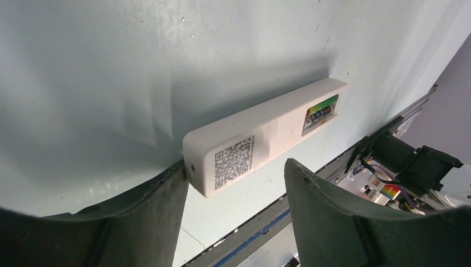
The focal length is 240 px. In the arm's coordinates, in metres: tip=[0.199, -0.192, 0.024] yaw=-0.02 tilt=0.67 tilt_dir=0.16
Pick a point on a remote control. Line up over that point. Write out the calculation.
Remote control: at (260, 133)
Going straight down, the gripper lands at: (234, 164)
Offset right in the image ≈ 0.016 m
Offset up in the image ≈ 0.021 m
Image right, in the arm's axes = (cos(yaw), sin(yaw)) = (cos(-0.02), sin(-0.02)) = (1.000, -0.020)
Image up, in the arm's axes = (-sin(yaw), cos(yaw)) = (0.020, 1.000)
Move = offset right * image right + offset up * image up = 0.016 * (1.000, -0.020) + 0.021 * (0.020, 1.000) = (0.016, 0.021) m
Target = tip + move = (0.199, -0.192) + (0.016, 0.021) = (0.215, -0.171) m
Length of the move = sqrt(0.016^2 + 0.021^2) = 0.026 m
Lined up before the move (within 0.02 m)? 0.026 >= 0.02, so no
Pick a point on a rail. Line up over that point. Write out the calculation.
Rail: at (256, 229)
Going straight down, the gripper lands at: (234, 164)
Offset right in the image ≈ 0.052 m
Offset up in the image ≈ -0.203 m
Image right, in the arm's axes = (cos(yaw), sin(yaw)) = (cos(-0.02), sin(-0.02)) = (1.000, -0.020)
Image up, in the arm's axes = (-sin(yaw), cos(yaw)) = (0.020, 1.000)
Move = offset right * image right + offset up * image up = 0.052 * (1.000, -0.020) + (-0.203) * (0.020, 1.000) = (0.048, -0.204) m
Target = tip + move = (0.199, -0.192) + (0.048, -0.204) = (0.247, -0.396) m
Length of the move = sqrt(0.048^2 + (-0.204)^2) = 0.210 m
Lined up before the move (within 0.02 m)? 0.210 >= 0.02, so no
